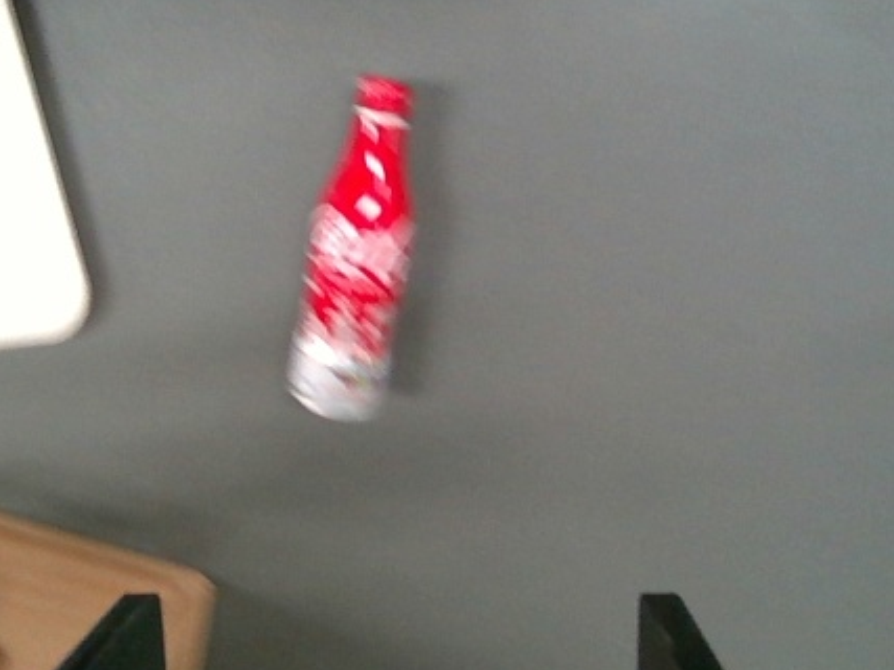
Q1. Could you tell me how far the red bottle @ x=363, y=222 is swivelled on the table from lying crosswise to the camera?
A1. Approximately 78 degrees

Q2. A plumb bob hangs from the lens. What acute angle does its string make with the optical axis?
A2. Approximately 17 degrees

